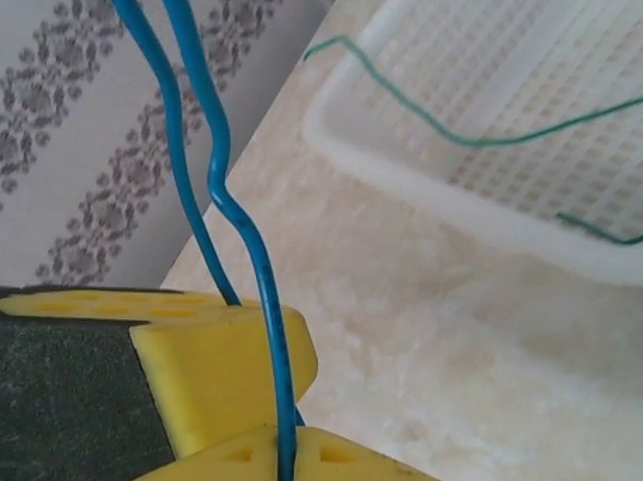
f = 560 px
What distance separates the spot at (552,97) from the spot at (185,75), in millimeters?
423 mm.
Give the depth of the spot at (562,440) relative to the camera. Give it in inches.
10.6 in.
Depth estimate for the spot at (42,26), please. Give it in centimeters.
54.2 cm.
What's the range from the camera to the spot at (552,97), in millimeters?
379 mm.
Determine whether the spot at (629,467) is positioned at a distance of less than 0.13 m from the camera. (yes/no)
No.
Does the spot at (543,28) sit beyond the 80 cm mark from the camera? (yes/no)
No.
